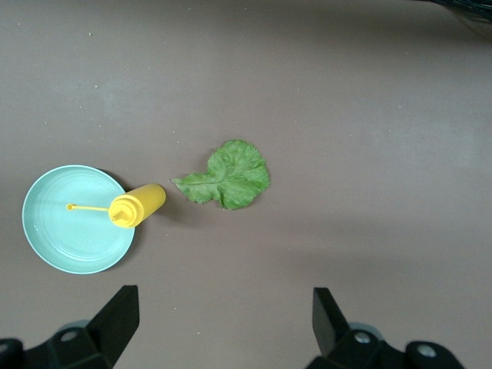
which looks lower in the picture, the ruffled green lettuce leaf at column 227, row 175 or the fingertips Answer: The fingertips.
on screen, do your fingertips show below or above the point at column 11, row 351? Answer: Above.
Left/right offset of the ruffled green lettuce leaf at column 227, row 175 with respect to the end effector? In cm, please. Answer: Left 2.2 cm.
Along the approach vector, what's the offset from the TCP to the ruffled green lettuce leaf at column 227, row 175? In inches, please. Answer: About 15.0 in.
